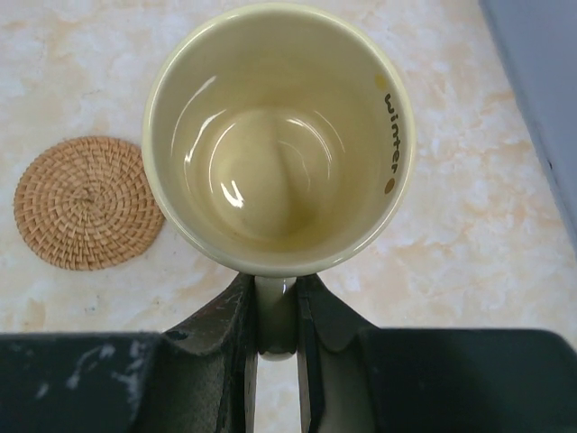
Comparing the woven coaster with the cup, the nearer to the camera is the cup.
